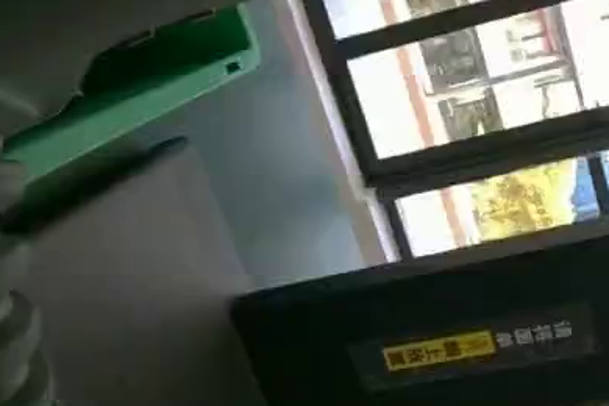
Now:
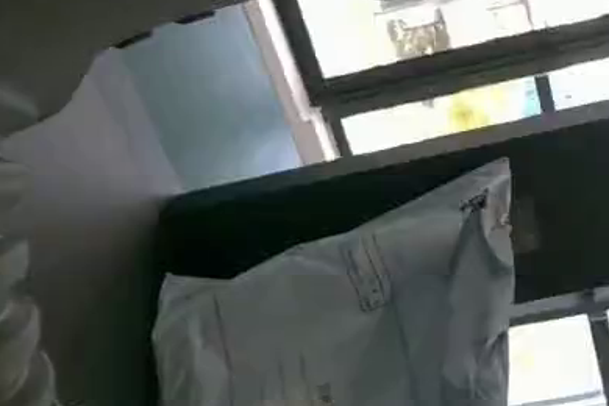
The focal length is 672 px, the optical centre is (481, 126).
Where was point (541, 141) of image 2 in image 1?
[595, 246]
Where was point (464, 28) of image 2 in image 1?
[515, 107]
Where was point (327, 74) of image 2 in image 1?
[381, 154]
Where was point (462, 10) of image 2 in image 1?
[513, 88]
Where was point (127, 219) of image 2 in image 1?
[198, 319]
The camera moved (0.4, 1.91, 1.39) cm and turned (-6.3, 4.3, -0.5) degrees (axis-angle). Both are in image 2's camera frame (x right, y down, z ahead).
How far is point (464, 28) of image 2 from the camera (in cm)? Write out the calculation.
Match in image 1: (515, 107)
Lens distortion: small
Without the rotation = (515, 107) rotated by (6.3, -4.3, 0.5) degrees = (465, 33)
Shift in y = 33 - 28 = 5 px, too small to triangulate
Depth by eye ≈ 212.1 cm
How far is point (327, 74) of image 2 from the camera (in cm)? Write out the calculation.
Match in image 1: (381, 154)
Lens distortion: small
Without the rotation = (381, 154) rotated by (6.3, -4.3, 0.5) degrees = (329, 79)
Shift in y = 79 - 74 = 5 px, too small to triangulate
Depth by eye ≈ 220.6 cm
